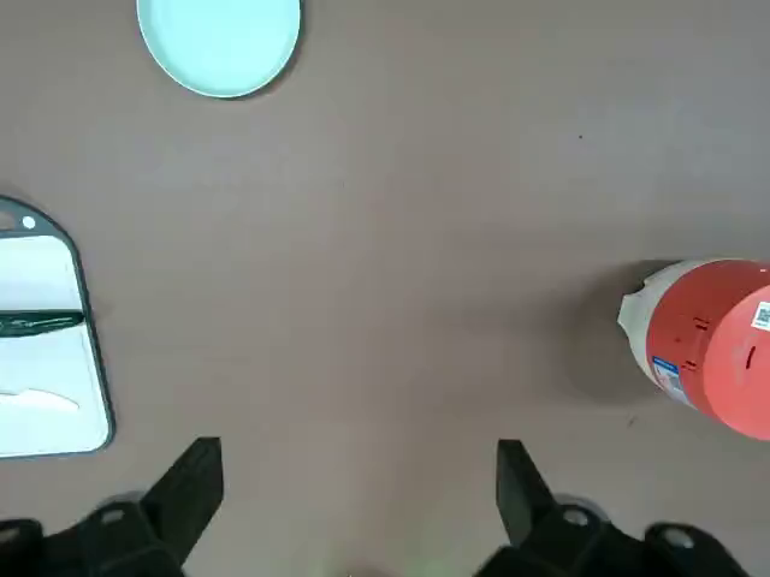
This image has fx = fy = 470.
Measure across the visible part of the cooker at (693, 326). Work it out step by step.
Actual size ≈ 17.0 cm
Opposite edges: (693, 261), (693, 408)
Size in pixels = 408 − 261 = 147 px
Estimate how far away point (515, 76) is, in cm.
56.4
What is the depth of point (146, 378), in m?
0.643
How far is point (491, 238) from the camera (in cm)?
60.4
